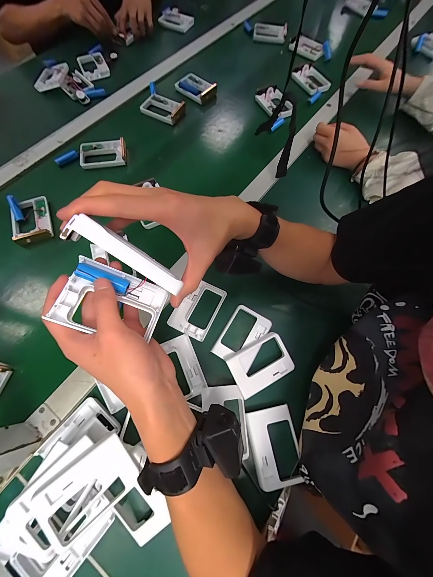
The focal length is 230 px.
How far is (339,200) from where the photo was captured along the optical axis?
51.6 centimetres

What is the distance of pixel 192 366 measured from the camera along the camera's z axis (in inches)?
14.33

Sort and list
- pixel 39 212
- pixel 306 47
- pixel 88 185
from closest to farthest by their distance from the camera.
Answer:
pixel 39 212, pixel 88 185, pixel 306 47

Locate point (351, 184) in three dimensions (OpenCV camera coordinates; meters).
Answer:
(0.295, -0.229, 0.510)

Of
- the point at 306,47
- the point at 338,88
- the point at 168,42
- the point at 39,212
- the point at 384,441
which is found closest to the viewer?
the point at 384,441

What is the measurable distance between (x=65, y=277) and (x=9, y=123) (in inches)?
27.05

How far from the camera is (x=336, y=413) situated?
0.27 m

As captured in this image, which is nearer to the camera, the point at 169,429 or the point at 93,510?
the point at 169,429

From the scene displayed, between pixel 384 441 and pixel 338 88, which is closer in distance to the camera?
pixel 384 441

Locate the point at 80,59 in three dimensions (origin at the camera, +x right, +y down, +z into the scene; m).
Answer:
(-0.385, -0.651, 0.662)

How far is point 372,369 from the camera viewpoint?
0.844 ft

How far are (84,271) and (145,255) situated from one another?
59mm

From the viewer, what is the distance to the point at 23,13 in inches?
26.09

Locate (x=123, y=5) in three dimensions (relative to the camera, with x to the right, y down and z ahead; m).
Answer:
(-0.272, -0.830, 0.685)

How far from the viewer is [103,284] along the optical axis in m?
0.21

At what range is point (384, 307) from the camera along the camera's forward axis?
25.1cm

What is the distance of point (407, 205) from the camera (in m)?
0.29

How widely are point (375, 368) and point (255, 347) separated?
0.493 feet

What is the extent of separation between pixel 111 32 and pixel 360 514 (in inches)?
44.60

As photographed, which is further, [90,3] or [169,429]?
[90,3]

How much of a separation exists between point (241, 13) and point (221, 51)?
129mm

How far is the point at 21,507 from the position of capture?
243 millimetres

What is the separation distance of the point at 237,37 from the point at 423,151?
667mm
